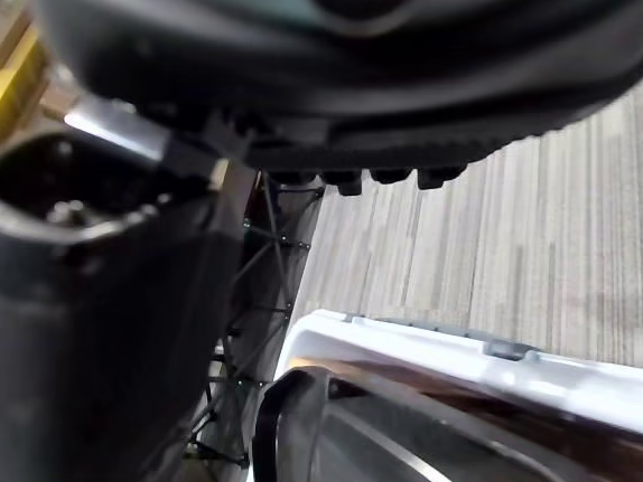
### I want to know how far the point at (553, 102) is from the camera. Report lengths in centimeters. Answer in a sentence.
The camera is 5.1 centimeters from the point at (553, 102).

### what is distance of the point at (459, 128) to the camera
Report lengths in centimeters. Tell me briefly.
5.8 centimeters from the camera.

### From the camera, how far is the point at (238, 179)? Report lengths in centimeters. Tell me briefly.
Somewhere near 6.5 centimeters.

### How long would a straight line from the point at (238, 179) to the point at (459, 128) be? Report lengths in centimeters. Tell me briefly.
Approximately 4.1 centimeters.

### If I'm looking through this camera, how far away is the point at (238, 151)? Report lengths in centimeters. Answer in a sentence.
The camera is 6.2 centimeters from the point at (238, 151).

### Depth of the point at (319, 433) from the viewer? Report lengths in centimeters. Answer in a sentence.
The depth is 26.2 centimeters.

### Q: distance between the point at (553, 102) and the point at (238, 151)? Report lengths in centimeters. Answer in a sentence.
It comes to 5.3 centimeters.

